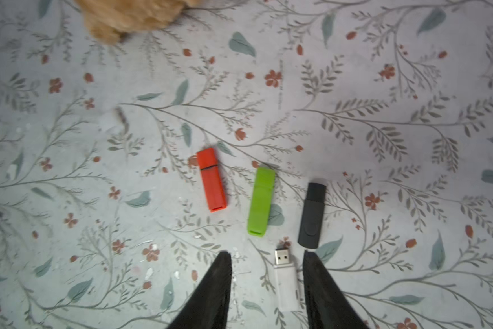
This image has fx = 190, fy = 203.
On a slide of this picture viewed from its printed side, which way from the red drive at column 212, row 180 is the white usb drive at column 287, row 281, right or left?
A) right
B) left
A) right
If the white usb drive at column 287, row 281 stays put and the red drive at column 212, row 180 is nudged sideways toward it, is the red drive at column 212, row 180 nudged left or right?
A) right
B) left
A) right
